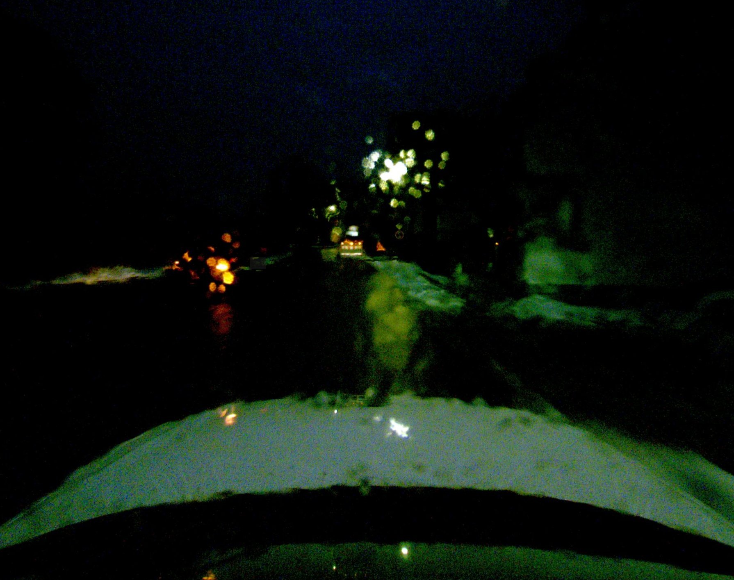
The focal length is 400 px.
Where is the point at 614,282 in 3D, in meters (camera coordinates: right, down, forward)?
(6.17, -0.20, 10.17)

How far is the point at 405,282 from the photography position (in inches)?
588

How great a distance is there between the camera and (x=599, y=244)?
33.3 feet

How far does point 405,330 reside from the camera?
7178mm

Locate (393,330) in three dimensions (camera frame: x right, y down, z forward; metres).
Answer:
(0.48, 0.71, 7.19)

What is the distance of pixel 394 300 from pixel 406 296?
0.94m

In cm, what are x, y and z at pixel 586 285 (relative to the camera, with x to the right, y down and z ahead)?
(549, -14, 1020)

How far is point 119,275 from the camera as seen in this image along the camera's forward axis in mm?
22085

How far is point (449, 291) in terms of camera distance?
12.0 m

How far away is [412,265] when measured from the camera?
2277 centimetres

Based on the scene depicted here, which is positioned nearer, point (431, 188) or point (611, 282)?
point (611, 282)

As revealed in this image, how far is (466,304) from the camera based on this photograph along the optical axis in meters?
9.98

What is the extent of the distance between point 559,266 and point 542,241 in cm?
74

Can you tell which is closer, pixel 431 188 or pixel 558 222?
pixel 558 222

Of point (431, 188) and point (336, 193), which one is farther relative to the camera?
point (336, 193)

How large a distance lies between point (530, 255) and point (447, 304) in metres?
2.56

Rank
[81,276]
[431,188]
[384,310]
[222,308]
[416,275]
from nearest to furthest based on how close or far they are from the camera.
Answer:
[384,310] → [222,308] → [416,275] → [81,276] → [431,188]

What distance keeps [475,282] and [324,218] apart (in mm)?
24710

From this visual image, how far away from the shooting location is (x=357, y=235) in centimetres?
3842

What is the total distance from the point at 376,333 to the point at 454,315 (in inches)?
85.0

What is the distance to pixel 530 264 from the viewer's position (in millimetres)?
10238

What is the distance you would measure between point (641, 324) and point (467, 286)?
5.99 metres

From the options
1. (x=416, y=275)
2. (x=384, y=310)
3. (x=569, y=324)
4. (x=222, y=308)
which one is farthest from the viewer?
(x=416, y=275)
